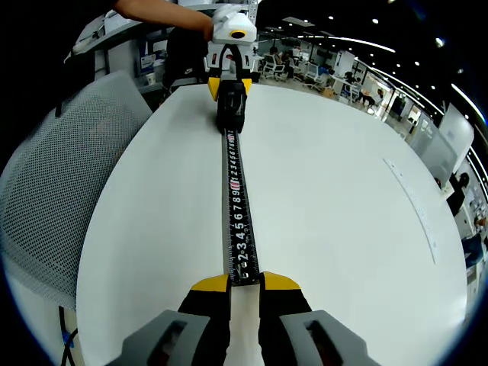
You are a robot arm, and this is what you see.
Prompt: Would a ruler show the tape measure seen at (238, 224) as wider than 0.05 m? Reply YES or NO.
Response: NO.

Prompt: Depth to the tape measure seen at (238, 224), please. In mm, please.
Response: 151 mm.

